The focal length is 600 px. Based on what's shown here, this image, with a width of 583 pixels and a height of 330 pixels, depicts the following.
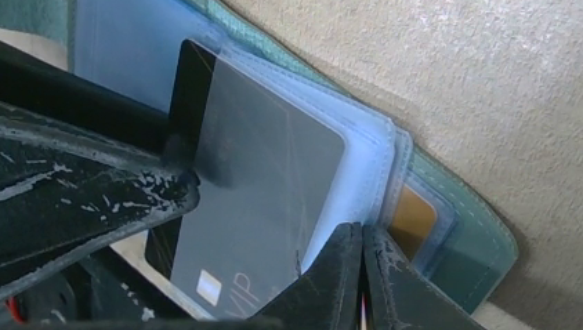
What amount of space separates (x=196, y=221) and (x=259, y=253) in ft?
0.08

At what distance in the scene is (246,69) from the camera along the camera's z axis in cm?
15.4

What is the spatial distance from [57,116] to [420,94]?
9.9cm

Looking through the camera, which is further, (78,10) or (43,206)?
(78,10)

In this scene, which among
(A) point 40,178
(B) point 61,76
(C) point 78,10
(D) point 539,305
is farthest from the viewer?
(C) point 78,10

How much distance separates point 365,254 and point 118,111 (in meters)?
0.09

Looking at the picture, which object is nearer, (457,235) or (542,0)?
(542,0)

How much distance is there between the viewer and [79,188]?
0.15m

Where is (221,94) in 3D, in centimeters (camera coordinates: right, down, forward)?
(-1.8, -1.9, 16.3)

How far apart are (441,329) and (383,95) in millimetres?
69

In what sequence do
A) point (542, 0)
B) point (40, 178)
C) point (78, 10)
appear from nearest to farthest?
point (542, 0) < point (40, 178) < point (78, 10)

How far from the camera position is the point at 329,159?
0.478 ft

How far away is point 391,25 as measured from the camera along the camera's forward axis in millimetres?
128

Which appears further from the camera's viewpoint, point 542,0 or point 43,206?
point 43,206

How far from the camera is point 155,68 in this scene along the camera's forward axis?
0.18 metres

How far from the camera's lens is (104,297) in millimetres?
284

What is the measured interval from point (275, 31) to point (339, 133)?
3.2 cm

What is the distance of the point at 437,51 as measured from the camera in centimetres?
12.3

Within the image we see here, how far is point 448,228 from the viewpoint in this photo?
134 millimetres

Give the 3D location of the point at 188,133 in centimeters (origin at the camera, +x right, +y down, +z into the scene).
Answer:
(-2.9, -0.9, 17.8)

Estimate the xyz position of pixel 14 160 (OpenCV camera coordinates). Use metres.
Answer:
(-0.063, -0.001, 0.148)

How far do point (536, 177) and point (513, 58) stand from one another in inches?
0.99

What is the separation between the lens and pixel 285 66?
0.15m
